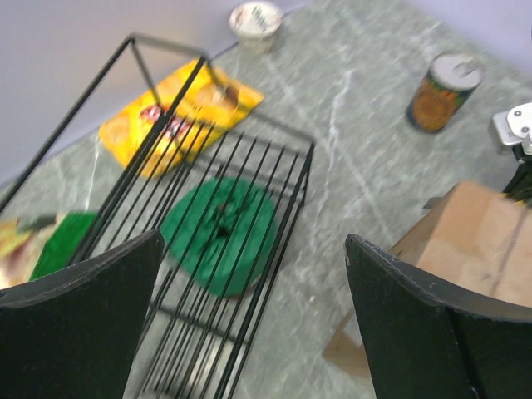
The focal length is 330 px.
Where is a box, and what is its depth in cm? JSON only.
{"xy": [471, 241], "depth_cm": 24.5}
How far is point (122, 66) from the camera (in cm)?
52.9
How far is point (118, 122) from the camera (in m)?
0.533
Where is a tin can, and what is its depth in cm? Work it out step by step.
Location: (455, 74)
Edges: (425, 77), (461, 106)
Size in the image = √((461 - 425)² + (106 - 77)²) = 46 px
Physical size ≈ 6.9 cm
Depth = focal length · physical size / size in the image = 330 · 6.9 / 46 = 49.5 cm
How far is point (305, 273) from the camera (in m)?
0.456
